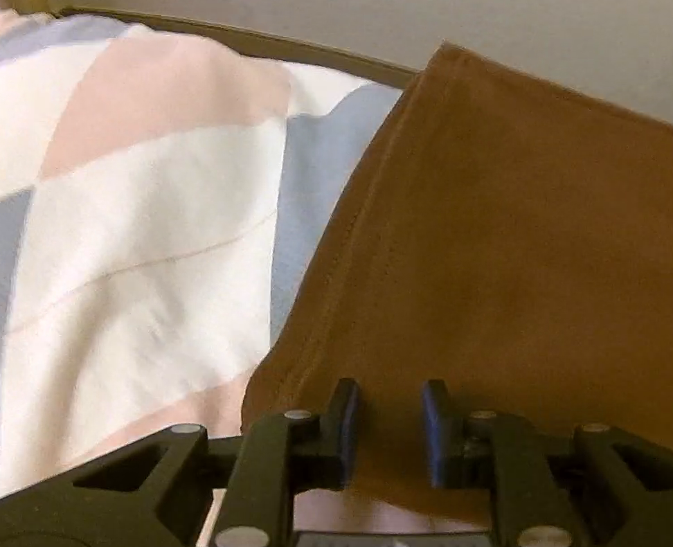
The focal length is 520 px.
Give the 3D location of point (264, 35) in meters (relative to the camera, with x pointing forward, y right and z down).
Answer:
(1.341, -0.216, -0.667)

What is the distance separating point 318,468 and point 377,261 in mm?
103

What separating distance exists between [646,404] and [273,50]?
1.42 m

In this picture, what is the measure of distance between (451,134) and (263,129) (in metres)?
0.11

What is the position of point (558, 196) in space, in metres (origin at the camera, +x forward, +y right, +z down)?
(0.201, 0.093, -0.033)

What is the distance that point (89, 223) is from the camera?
8.92 inches

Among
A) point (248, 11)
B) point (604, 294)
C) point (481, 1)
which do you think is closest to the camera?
point (604, 294)

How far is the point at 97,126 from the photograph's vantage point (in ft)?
0.82

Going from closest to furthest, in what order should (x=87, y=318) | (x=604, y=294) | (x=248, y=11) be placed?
(x=604, y=294) → (x=87, y=318) → (x=248, y=11)

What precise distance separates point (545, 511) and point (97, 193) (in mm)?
237

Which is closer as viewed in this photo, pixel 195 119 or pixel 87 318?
pixel 87 318

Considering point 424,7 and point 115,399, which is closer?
point 115,399

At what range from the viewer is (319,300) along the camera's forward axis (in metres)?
0.19

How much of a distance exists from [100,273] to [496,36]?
109.7 centimetres

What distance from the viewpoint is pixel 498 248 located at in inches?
7.54

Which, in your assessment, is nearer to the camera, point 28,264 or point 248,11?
point 28,264

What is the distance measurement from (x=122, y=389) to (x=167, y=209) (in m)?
0.09

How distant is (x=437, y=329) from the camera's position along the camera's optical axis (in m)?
0.17

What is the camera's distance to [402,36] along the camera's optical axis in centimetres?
116.6

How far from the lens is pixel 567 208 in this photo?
0.649 feet

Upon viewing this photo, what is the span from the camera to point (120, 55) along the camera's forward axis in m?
0.28

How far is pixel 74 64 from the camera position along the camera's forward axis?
0.892 ft

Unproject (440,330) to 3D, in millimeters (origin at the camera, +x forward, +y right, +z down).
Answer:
(173, 35, 20)
